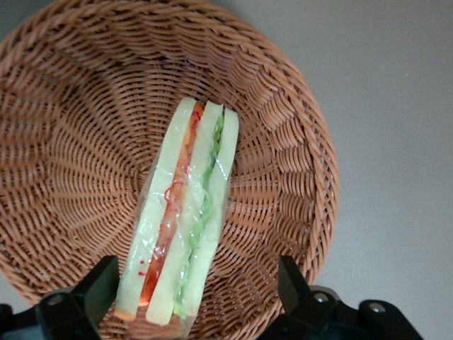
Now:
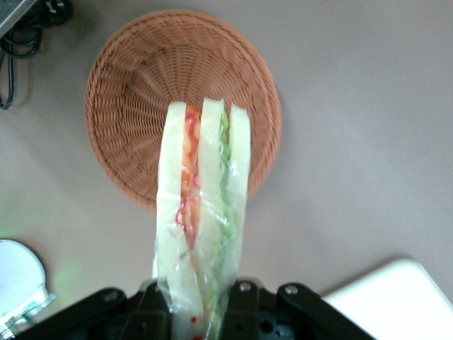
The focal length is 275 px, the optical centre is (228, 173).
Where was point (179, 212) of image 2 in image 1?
moved
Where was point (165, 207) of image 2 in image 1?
moved
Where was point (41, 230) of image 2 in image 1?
out of view
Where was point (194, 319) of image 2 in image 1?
moved
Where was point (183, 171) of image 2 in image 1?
moved
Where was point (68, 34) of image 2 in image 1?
out of view
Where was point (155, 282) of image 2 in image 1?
on the gripper
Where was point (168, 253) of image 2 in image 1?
moved
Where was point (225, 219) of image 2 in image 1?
moved
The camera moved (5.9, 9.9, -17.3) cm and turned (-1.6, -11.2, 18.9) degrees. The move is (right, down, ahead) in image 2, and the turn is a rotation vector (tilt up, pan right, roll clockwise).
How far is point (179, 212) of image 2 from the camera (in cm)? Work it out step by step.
In image 1: it moved, so can't triangulate
Depth by eye ≈ 12.6 cm
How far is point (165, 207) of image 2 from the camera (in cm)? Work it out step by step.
In image 1: it moved, so can't triangulate
Depth by eye ≈ 12.7 cm
